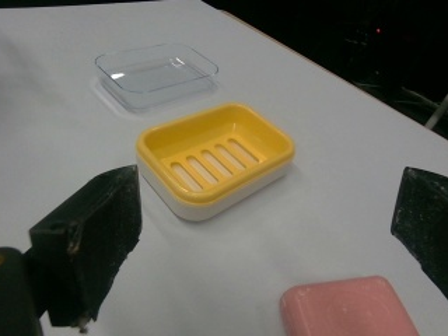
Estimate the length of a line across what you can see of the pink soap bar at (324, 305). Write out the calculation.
Real size ≈ 7.8 cm
Edges: (280, 305), (402, 305)
Apparent size = 402 - 280 = 122 px
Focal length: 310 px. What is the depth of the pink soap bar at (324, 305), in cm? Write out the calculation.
Depth = focal length × real size / apparent size = 310 × 7.8 / 122 = 19.8 cm
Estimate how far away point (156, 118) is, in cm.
33.8
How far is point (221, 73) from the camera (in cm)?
44.1
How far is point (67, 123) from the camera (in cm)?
30.6
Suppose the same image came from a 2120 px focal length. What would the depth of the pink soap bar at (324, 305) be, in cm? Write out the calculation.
Depth = focal length × real size / apparent size = 2120 × 7.8 / 122 = 135.5 cm
